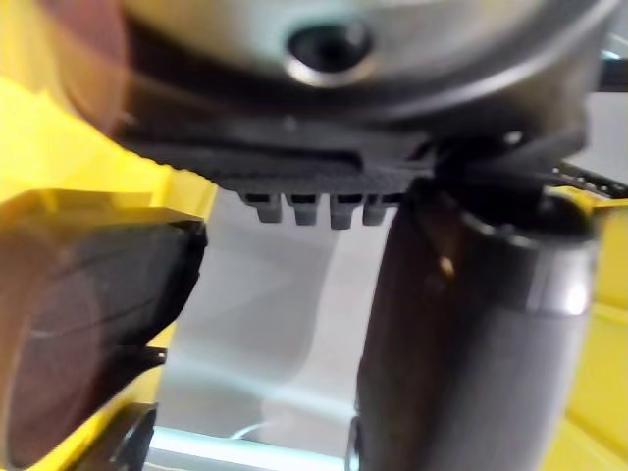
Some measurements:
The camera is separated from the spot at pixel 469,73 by 4.2 cm.
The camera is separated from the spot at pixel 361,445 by 7.7 cm.
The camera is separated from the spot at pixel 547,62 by 4.2 cm.
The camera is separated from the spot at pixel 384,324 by 6.5 cm.
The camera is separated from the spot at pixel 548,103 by 4.6 cm.
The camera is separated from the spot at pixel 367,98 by 4.5 cm.
